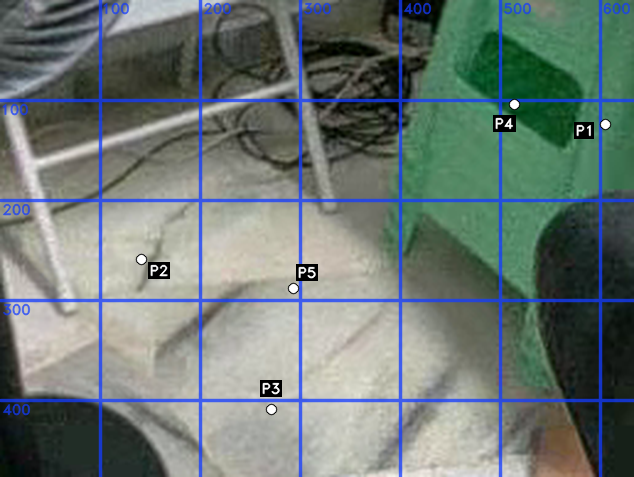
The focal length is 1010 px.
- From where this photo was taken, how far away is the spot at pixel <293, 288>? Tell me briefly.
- About 1.23 m from the camera.
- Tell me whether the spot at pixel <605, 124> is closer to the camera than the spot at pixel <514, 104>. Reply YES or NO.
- YES
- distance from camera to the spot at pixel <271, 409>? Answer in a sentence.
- It's roughly 1.09 m from the lens.
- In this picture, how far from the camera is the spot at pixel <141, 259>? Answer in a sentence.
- It's roughly 1.25 m from the lens.
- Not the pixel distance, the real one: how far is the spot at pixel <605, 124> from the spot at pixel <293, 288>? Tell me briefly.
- 0.42 m or so.
